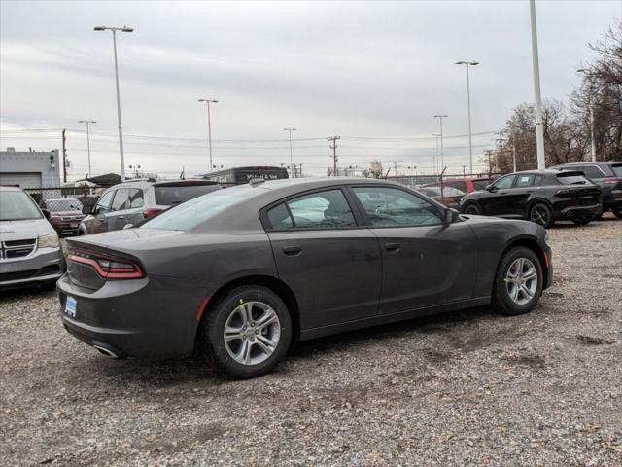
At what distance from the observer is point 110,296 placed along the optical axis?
374cm

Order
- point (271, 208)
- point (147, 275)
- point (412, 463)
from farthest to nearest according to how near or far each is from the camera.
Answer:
point (271, 208), point (147, 275), point (412, 463)

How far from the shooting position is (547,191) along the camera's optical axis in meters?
13.8

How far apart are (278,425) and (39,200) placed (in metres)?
22.6

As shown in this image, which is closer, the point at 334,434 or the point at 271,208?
the point at 334,434

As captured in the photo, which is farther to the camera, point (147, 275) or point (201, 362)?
point (201, 362)

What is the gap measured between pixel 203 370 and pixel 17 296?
195 inches

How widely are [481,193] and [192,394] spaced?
12.8 metres

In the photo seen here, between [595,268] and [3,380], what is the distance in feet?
24.7

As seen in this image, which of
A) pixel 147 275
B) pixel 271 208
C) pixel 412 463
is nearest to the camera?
pixel 412 463

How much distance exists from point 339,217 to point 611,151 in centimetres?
3910

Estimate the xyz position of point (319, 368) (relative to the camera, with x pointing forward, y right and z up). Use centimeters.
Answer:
(430, 6, -103)

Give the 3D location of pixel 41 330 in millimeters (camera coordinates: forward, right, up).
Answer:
(5906, -2846, -1021)

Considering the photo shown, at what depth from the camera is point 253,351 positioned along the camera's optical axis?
4109 mm

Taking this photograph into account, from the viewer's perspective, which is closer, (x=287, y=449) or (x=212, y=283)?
(x=287, y=449)

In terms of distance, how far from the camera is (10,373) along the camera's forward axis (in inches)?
177

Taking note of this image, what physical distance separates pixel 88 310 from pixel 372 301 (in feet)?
7.13

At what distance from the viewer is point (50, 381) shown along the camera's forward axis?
4.27 m

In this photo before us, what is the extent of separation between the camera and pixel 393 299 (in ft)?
15.5

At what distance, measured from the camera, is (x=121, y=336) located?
12.2 ft

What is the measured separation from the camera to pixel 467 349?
4.59 m

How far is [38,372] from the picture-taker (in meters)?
4.50

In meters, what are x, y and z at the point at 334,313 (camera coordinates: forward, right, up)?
(4.44, 0.19, -0.64)
